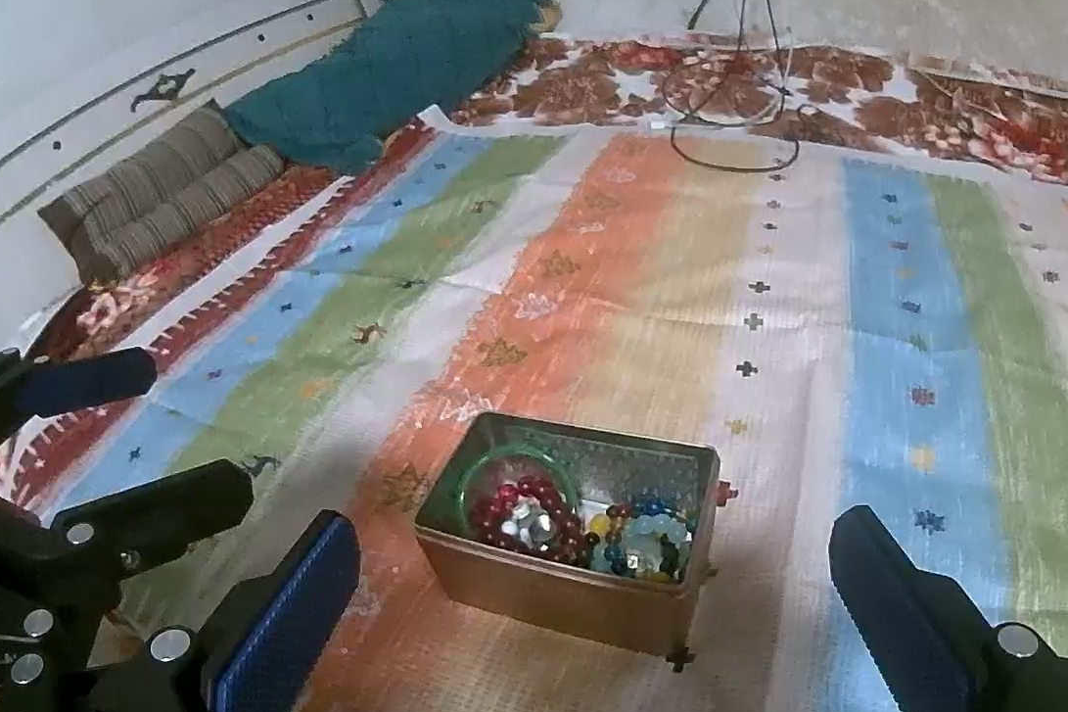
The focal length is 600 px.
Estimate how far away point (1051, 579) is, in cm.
27.6
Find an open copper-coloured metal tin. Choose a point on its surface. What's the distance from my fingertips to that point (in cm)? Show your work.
Where the fingertips would meet: at (609, 522), depth: about 12.9 cm
Open copper-coloured metal tin: at (559, 600), depth: about 27.6 cm
Forward = object depth - fingertip depth = 27.6 - 12.9 = 14.7 cm
Right of the fingertips: about -2.3 cm
Down from the fingertips: about 8.2 cm
Total distance = sqrt(forward^2 + right^2 + down^2) = sqrt(14.7^2 + (-2.3)^2 + 8.2^2) = 17.0 cm
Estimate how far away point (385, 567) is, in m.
0.328
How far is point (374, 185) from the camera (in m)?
0.771
